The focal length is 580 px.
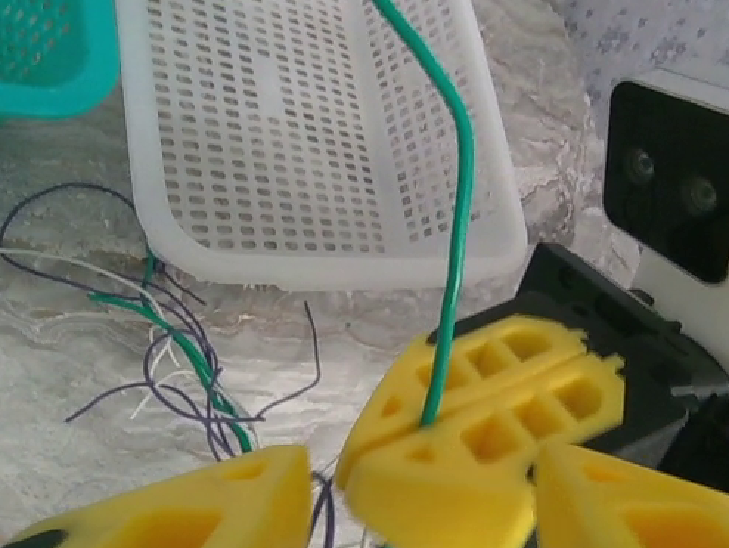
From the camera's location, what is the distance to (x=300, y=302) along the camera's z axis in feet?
1.321

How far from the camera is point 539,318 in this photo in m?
0.147

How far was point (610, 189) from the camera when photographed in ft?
0.475

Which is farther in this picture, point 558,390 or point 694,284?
point 694,284

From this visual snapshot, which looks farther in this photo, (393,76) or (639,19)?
(639,19)

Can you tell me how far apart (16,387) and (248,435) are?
0.123m

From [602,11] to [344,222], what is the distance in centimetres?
62.7

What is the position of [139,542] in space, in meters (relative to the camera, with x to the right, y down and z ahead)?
(-0.026, 0.032, 0.071)

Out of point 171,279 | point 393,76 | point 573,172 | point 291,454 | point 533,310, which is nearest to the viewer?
point 291,454

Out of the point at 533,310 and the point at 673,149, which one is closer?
the point at 673,149

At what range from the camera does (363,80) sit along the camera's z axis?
0.489 meters

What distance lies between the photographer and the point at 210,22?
1.356ft

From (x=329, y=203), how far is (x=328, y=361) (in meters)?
0.116

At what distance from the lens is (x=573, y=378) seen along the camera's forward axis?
12.8 centimetres

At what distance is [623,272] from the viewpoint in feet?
2.250

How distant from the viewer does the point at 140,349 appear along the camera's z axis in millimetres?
333

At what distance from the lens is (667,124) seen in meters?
0.122

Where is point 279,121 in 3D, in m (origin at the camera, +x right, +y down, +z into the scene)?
(-0.061, -0.111, 0.425)

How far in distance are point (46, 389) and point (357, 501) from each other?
0.240 meters

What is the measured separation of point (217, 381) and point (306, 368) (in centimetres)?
6.2

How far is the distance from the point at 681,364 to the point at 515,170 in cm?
50.5

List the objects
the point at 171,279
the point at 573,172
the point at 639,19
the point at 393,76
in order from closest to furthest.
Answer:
the point at 171,279 < the point at 393,76 < the point at 573,172 < the point at 639,19

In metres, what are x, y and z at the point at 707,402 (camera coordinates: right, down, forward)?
(0.078, 0.029, 0.126)
